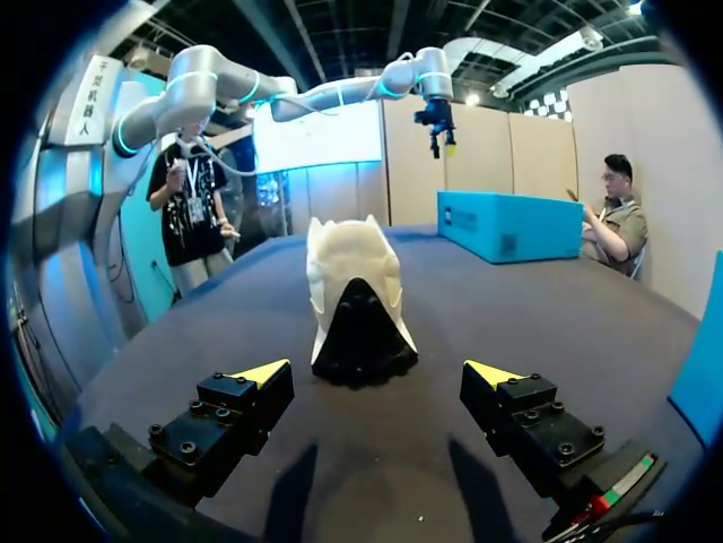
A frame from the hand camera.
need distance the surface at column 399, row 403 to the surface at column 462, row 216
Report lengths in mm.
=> About 506 millimetres apart.
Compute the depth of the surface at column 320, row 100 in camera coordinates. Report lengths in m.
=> I'd estimate 0.603 metres.
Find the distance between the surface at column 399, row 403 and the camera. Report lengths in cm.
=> Close to 15.8 centimetres.
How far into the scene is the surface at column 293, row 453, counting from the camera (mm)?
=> It's roughly 115 millimetres from the lens.
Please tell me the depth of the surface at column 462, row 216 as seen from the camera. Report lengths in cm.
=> About 55.5 centimetres.
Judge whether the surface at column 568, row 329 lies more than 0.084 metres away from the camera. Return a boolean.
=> True
